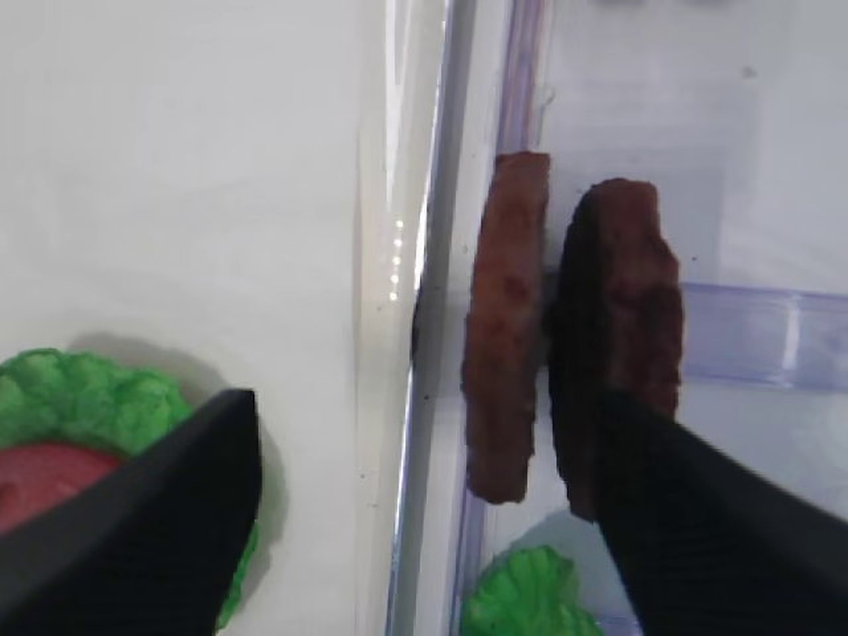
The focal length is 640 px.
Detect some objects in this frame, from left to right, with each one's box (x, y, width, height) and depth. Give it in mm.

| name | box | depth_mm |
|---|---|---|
| red tomato | [0, 443, 121, 90] | 210 |
| green lettuce | [0, 348, 257, 280] | 217 |
| clear plastic container | [449, 0, 399, 636] | 219 |
| green lettuce | [460, 546, 143, 90] | 220 |
| brown sausage | [462, 152, 88, 352] | 136 |
| brown sausage | [549, 179, 135, 340] | 136 |

